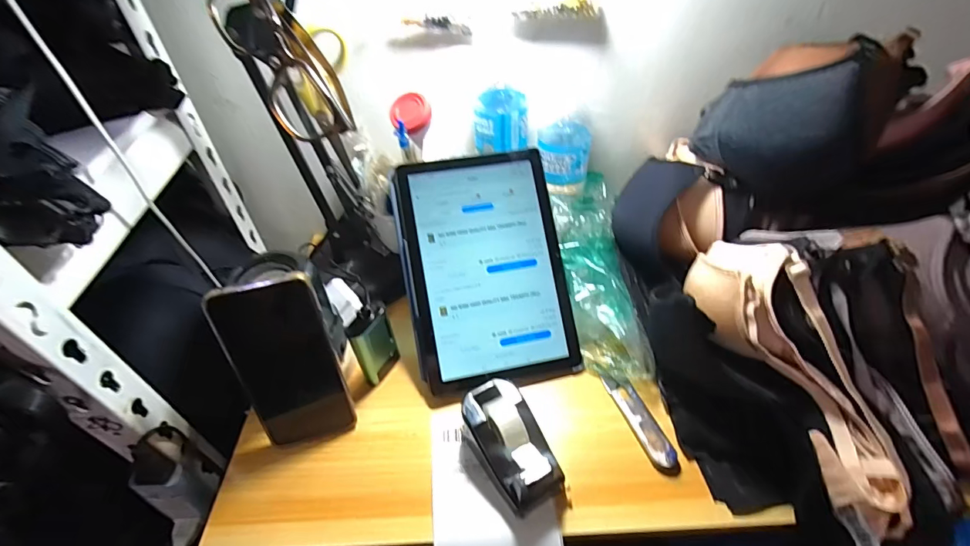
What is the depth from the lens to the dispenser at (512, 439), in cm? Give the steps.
Opposite edges: (475, 387), (543, 502)
Real size across the view ≈ 11.4 cm
Size in the image = √((543 - 475)² + (502 - 387)²) = 134 px
Focal length ≈ 440 px
Depth = focal length × real size / size in the image = 440 × 11.4 / 134 = 37.4 cm
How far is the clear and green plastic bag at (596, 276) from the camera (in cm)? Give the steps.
Opposite edges: (590, 173), (643, 379)
Real size across the view ≈ 22.9 cm
Size in the image = √((643 - 590)² + (379 - 173)²) = 213 px
Depth = focal length × real size / size in the image = 440 × 22.9 / 213 = 47.3 cm
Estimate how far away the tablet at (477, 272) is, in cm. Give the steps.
Opposite edges: (481, 155), (521, 383)
Real size across the view ≈ 23.8 cm
Size in the image = √((521 - 481)² + (383 - 155)²) = 231 px
Depth = focal length × real size / size in the image = 440 × 23.8 / 231 = 45.3 cm
